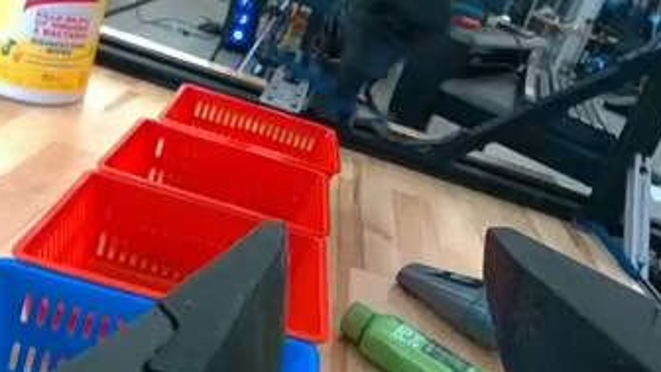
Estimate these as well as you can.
What's the distance from my viewpoint to the spot at (656,85)?

1.003 m

In terms of distance to the camera, which is greater: the spot at (471,335) or the spot at (599,150)?

the spot at (599,150)

Give me the depth of the spot at (357,126).

1.013 m

I need to know which of the spot at (469,256) and the spot at (502,89) is farther from the camera.

the spot at (502,89)

